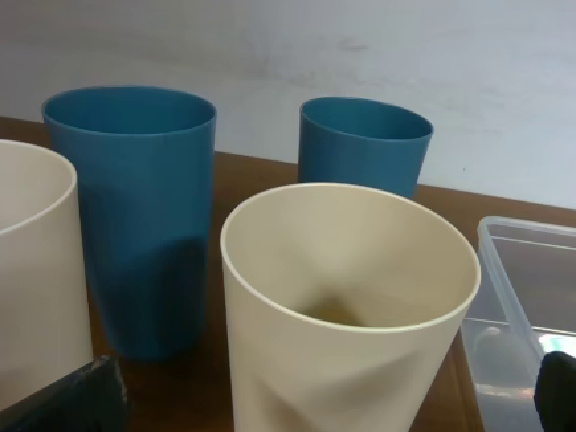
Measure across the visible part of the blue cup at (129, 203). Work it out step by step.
Real span ≈ 17.9 cm
Edge pixels: (129, 86), (129, 357)
Apparent span = 357 - 86 = 271 px
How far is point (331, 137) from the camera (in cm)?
25.8
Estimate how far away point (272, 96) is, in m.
0.585
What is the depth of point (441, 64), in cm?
54.5
